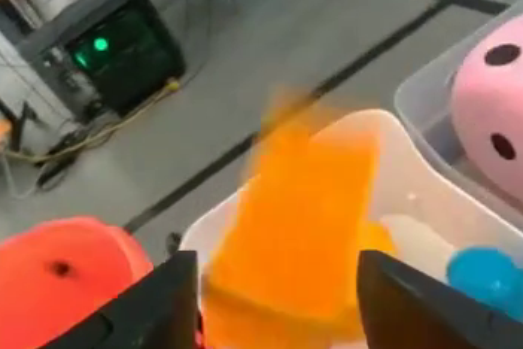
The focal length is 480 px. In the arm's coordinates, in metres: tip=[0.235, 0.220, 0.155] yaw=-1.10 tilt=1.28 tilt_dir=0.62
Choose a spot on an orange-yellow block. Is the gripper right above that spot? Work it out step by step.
Orange-yellow block: at (297, 231)
Going straight down, the gripper lands at: (284, 273)
Error right in the picture ≈ 0.006 m
Error up in the picture ≈ 0.009 m
Picture right, in the arm's axes = (cos(yaw), sin(yaw)) = (cos(-1.10), sin(-1.10)) = (0.454, -0.891)
Picture up, in the arm's axes = (-sin(yaw), cos(yaw)) = (0.891, 0.454)
Move = error right × picture right + error up × picture up = 0.006 × (0.454, -0.891) + 0.009 × (0.891, 0.454) = (0.011, -0.001) m
New position = tip + move = (0.235, 0.220) + (0.011, -0.001) = (0.246, 0.219) m
Distance to move = √(0.011² + (-0.001)²) = 0.011 m
Lined up (within 0.02 m)? 0.011 < 0.02, so yes
